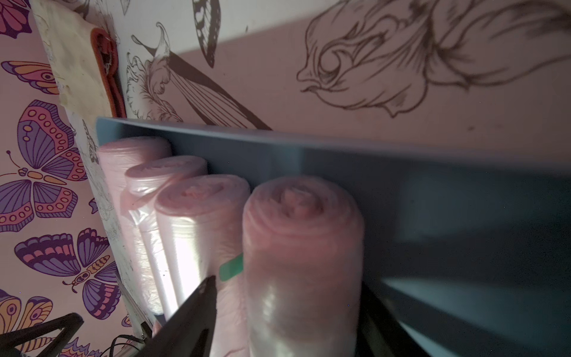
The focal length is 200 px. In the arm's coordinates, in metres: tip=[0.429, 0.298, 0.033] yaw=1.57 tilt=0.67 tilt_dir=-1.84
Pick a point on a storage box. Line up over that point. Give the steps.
Storage box: pixel (277, 154)
Spot straight below the gripper: (304, 264)
Error right in the picture ≈ -0.016 m
Error up in the picture ≈ 0.056 m
Picture right, in the arm's axes = (cos(yaw), sin(yaw)) = (cos(1.57), sin(1.57)) = (0.001, 1.000)
Picture up, in the arm's axes = (-sin(yaw), cos(yaw)) = (-1.000, 0.001)
Move = error right × picture right + error up × picture up = -0.016 × (0.001, 1.000) + 0.056 × (-1.000, 0.001) = (-0.056, -0.016) m
Target = tip + move = (0.429, 0.298) + (-0.056, -0.016) = (0.373, 0.282) m
Distance to move = √((-0.056)² + (-0.016)²) = 0.058 m
Lined up before the move (within 0.02 m)? 0.058 ≥ 0.02, so no
